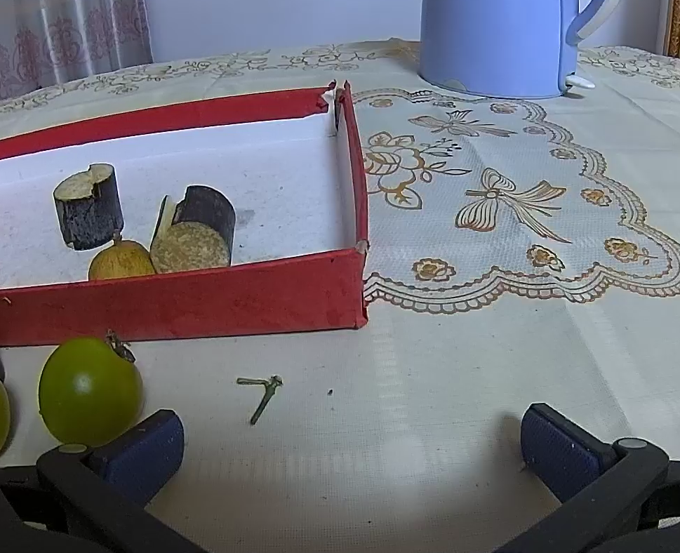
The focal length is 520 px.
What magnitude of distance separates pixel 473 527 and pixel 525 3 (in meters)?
0.41

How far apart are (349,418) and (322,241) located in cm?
10.3

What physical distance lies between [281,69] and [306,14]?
0.67m

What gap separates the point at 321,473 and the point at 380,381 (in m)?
0.04

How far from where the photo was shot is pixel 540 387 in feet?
0.55

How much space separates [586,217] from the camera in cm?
25.7

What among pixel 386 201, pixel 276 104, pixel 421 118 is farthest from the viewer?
pixel 421 118

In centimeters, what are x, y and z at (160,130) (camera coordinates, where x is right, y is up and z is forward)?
(-12.1, 9.9, 33.1)

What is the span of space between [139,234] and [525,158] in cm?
23.5

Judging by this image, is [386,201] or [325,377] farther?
[386,201]

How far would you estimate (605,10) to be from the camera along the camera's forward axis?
1.191 ft

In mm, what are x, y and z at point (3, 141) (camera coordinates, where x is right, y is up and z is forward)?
(-252, 102, 326)

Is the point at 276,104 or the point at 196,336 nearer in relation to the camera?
the point at 196,336

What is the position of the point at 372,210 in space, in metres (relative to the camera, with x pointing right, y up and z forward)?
(0.017, 0.034, 0.270)

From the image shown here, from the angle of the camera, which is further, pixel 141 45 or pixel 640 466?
pixel 141 45

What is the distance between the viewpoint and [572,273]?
0.717 feet

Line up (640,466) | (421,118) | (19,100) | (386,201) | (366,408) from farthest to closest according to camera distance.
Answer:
1. (19,100)
2. (421,118)
3. (386,201)
4. (366,408)
5. (640,466)

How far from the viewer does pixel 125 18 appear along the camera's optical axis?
3.954 ft

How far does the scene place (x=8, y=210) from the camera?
29.5 cm

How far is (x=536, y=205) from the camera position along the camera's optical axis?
26.8cm

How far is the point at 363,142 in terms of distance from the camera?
1.136ft

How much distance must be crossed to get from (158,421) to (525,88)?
0.42 meters

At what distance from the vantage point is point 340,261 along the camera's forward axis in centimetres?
17.6
